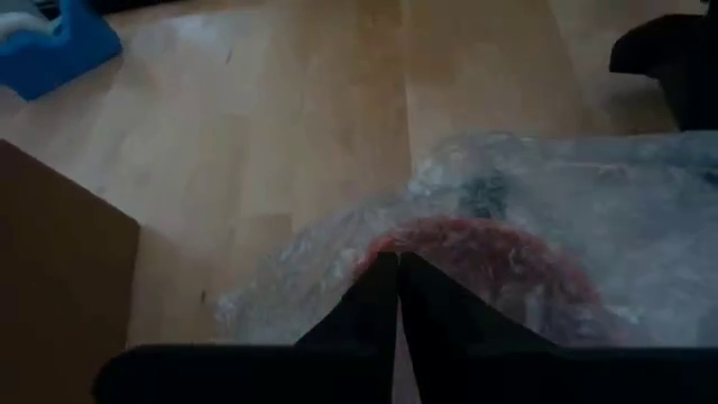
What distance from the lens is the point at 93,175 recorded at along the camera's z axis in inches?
12.53

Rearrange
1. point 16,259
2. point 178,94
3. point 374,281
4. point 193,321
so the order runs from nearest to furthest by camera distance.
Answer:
point 374,281 → point 16,259 → point 193,321 → point 178,94

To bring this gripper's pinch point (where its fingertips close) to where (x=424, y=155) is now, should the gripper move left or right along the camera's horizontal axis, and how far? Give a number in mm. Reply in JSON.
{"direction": "right", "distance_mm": 36}

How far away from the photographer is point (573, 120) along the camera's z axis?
25.8 cm

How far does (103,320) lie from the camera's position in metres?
0.223

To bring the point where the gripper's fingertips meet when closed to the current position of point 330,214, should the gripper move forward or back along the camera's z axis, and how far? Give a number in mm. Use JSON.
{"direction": "forward", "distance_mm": 147}

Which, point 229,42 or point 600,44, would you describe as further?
point 229,42

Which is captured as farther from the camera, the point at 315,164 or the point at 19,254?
the point at 315,164

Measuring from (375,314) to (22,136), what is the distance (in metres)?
0.464

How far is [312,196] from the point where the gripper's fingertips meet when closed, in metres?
0.166

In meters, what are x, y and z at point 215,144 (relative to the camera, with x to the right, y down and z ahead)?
(-0.125, -0.052, 0.309)

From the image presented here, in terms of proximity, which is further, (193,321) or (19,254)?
(193,321)

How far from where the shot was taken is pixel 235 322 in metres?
0.230

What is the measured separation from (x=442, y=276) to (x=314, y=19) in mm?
351

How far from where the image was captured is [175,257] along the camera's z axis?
0.263 metres

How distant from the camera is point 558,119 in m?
0.261

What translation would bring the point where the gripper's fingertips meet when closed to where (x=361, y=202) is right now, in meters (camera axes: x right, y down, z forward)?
(-0.010, -0.021, 0.147)

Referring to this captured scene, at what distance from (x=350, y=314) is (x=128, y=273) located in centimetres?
25.1

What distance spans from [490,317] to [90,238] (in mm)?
253

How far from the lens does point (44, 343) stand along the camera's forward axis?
182 millimetres

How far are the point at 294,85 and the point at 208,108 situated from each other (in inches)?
3.27

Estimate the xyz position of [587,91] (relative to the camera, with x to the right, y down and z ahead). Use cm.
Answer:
(16.7, -8.4, 26.7)

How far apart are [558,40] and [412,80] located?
12.3cm

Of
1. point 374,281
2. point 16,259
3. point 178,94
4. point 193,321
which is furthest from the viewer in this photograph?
point 178,94

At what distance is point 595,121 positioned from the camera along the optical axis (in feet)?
0.834

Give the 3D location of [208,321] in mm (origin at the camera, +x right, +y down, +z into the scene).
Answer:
(-101, 76, 236)

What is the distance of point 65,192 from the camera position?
216 mm
